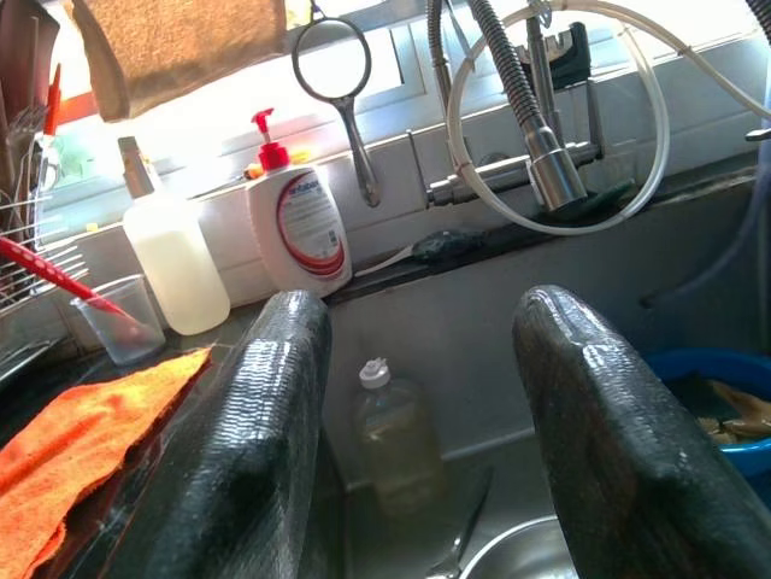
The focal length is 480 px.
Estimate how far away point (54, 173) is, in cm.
50.0
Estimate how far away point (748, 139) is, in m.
0.351
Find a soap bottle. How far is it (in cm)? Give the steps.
Position in the image: (398, 439)
Opposite edges: (361, 445), (431, 426)
Size in the image = √((431 − 361)² + (445 − 426)²) = 73 px
Real size ≈ 7.4 cm
Distance from the camera = focal length × real size ÷ size in the image = 480 × 7.4 ÷ 73 = 48.7 cm
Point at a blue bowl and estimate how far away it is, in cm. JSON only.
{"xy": [742, 370], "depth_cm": 47.3}
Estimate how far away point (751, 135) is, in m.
0.348
